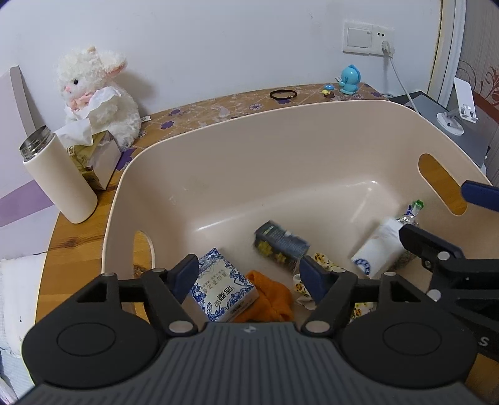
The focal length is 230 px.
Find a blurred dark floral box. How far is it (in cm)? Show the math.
Location: (280, 245)
Endpoints: (270, 259), (287, 231)
Span in the image = sqrt((287 - 270)**2 + (259 - 231)**2) = 33 px
Real span ~ 3.3 cm
Depth = focal length * real span / span in the image = 230 * 3.3 / 33 = 23.0 cm
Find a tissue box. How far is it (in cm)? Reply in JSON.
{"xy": [93, 155], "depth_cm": 30.4}
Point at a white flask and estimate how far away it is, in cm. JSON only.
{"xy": [57, 177], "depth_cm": 23.0}
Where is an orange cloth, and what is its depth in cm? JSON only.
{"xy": [271, 299], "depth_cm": 18.9}
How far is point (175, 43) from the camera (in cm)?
37.9
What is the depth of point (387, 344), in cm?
4.5
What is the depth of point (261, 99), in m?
0.464
